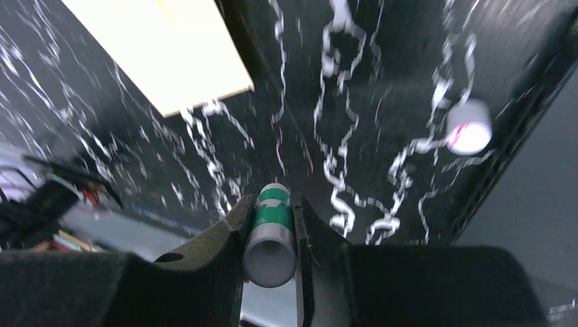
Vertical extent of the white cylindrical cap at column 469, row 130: 2.1cm
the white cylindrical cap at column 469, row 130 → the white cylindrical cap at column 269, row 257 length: 12.2cm
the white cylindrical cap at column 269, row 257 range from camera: 10.6cm
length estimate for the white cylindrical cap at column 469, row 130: 3.1cm
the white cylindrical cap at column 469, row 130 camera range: 15.3cm
